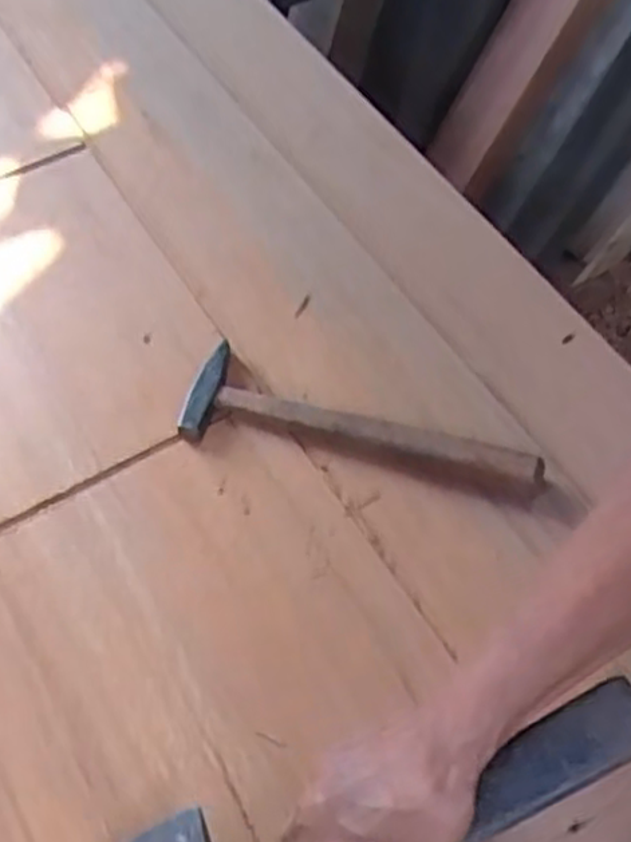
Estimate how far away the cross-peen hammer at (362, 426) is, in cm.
73.7
